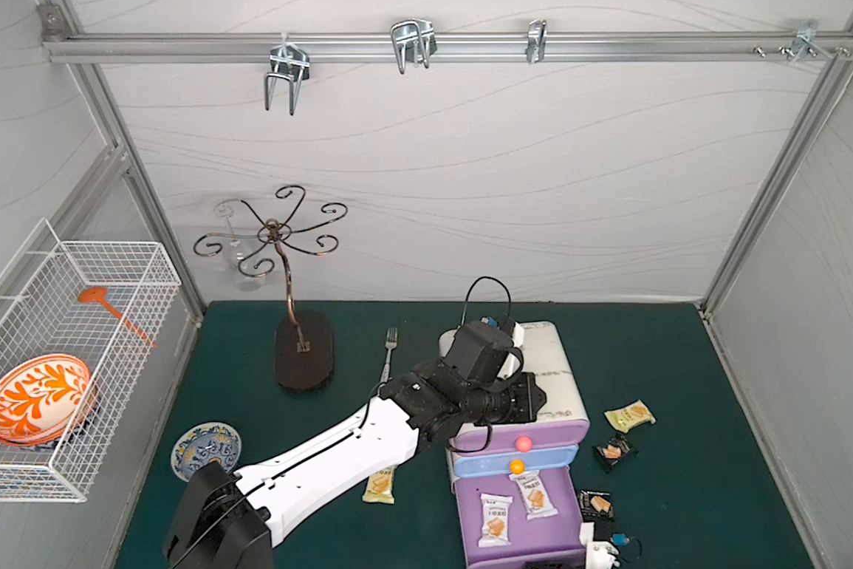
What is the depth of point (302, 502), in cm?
47.5
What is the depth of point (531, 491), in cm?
92.5
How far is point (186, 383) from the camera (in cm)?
109.6
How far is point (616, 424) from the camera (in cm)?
103.2
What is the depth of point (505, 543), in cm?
87.6
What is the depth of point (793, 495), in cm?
99.7
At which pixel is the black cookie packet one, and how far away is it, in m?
(607, 457), 0.984 m
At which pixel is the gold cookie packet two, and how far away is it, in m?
(625, 419), 1.031 m
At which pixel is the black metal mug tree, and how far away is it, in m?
(303, 346), 1.129 m
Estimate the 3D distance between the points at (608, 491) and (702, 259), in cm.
58.1
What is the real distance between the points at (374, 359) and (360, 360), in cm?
3.1
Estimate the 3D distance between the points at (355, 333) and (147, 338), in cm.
48.6
